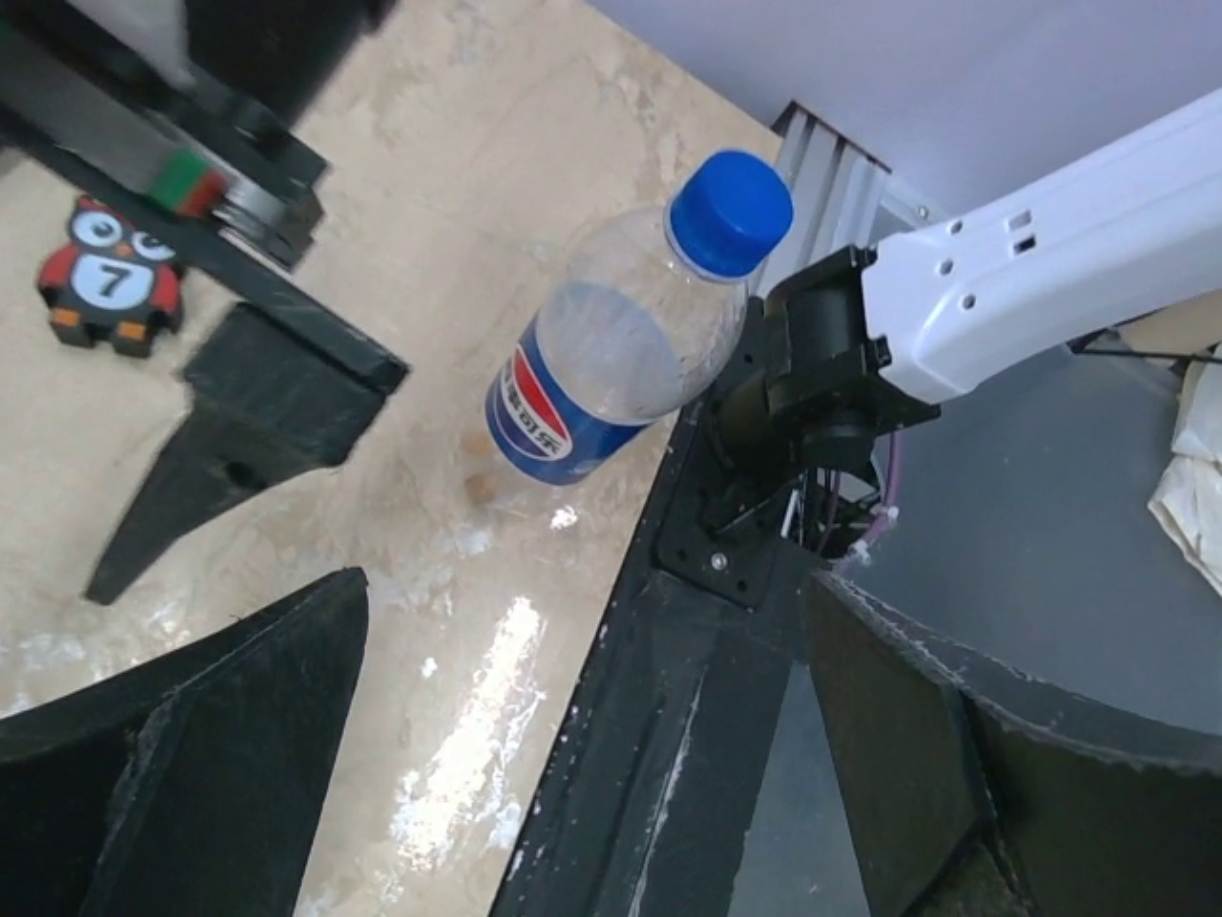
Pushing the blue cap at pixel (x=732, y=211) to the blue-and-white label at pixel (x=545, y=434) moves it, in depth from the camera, farther
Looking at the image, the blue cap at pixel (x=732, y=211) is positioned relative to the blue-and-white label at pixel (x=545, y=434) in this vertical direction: up.
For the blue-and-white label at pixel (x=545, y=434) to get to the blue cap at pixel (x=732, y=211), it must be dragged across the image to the right.
